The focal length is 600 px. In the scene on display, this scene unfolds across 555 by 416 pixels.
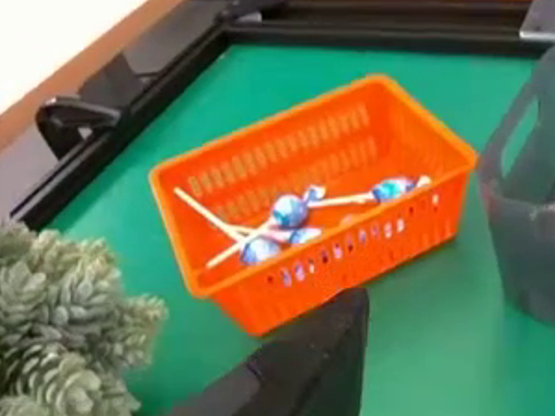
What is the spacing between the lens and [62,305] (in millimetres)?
227

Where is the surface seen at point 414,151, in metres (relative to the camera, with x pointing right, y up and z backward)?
(0.082, 0.034, -0.349)

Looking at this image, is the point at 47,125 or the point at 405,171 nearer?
the point at 405,171

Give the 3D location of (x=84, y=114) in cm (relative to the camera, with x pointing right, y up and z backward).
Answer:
(-14.6, 7.3, -49.9)

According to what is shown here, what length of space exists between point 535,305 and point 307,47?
34.9cm

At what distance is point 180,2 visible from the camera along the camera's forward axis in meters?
0.741

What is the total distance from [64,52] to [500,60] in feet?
1.370

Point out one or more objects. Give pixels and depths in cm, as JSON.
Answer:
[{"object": "orange basket", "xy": [316, 197], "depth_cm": 37.9}]

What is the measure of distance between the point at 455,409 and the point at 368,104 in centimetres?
19.5

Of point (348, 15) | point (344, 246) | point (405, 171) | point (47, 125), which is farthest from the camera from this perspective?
point (348, 15)

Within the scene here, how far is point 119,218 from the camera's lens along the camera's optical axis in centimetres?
43.4

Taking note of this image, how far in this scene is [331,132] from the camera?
37.7 centimetres

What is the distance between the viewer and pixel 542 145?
1.041ft

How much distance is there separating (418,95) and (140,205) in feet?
0.707

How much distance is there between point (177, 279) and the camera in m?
0.373

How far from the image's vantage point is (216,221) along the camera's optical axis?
0.351 meters

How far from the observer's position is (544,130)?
1.026 ft

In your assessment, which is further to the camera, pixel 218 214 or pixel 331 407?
pixel 218 214
